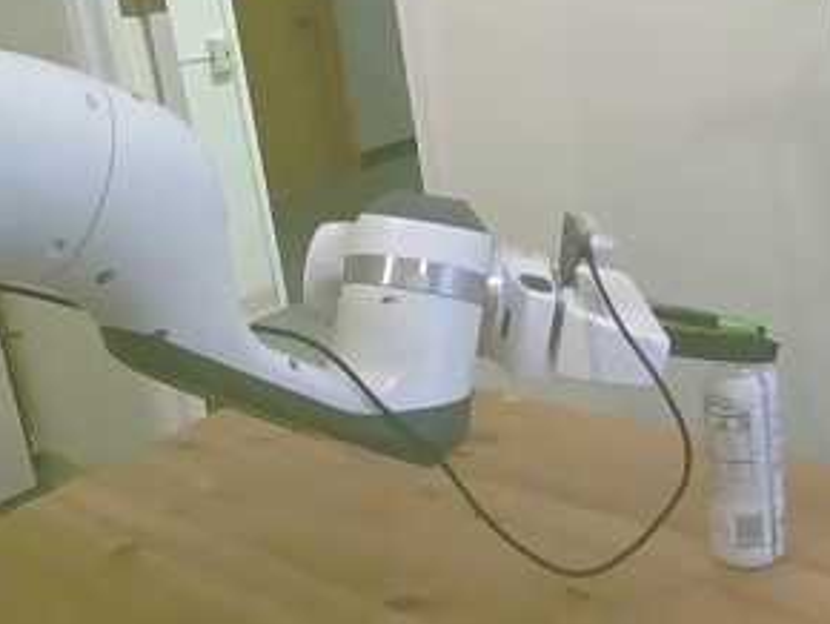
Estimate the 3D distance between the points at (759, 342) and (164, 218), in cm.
46.0
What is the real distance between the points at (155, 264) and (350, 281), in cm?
17.7
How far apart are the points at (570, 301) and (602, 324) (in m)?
0.032
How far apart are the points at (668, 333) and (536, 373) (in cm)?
11.1
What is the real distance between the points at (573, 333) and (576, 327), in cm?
0.5
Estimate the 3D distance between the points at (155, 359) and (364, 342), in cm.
14.8
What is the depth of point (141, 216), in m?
0.566
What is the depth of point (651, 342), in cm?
75.6
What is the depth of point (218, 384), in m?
0.622
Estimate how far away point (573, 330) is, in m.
0.762
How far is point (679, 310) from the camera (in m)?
0.876
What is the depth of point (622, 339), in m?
0.756
